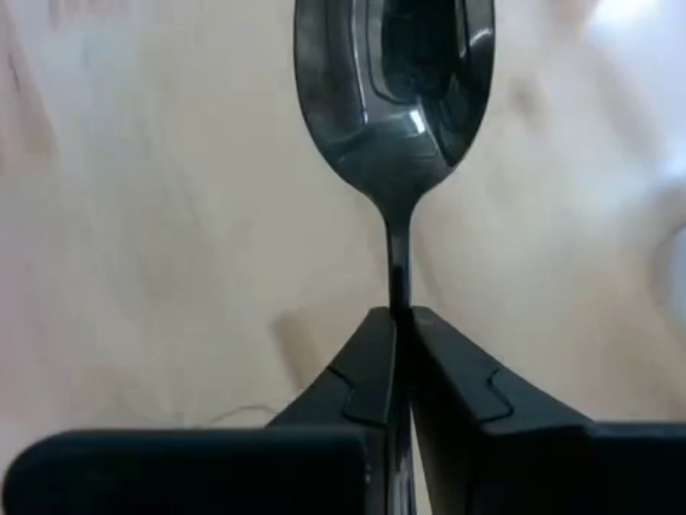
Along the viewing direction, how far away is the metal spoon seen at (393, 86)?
Depth: 9.6 cm.
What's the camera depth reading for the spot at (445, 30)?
It's 9.5 cm away.
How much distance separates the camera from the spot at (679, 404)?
Approximately 17.0 cm.
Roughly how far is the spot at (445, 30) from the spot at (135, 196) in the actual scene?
Straight line: 11.7 cm.
